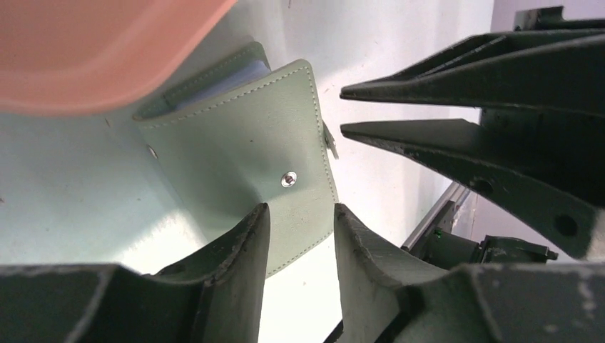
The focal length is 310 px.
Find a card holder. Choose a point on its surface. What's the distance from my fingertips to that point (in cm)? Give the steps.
Where the fingertips would meet: at (300, 209), depth ≈ 14.9 cm
Card holder: at (245, 137), depth ≈ 13.0 cm
Forward = object depth − fingertip depth = 13.0 − 14.9 = -1.9 cm
Right of the fingertips ≈ -2.3 cm
Down from the fingertips ≈ -3.3 cm
Distance = √(forward² + right² + down²) = √((-1.9)² + (-2.3)² + (-3.3)²) = 4.4 cm
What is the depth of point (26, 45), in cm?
9.5
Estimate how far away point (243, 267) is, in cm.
8.4
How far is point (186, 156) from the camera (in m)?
0.124
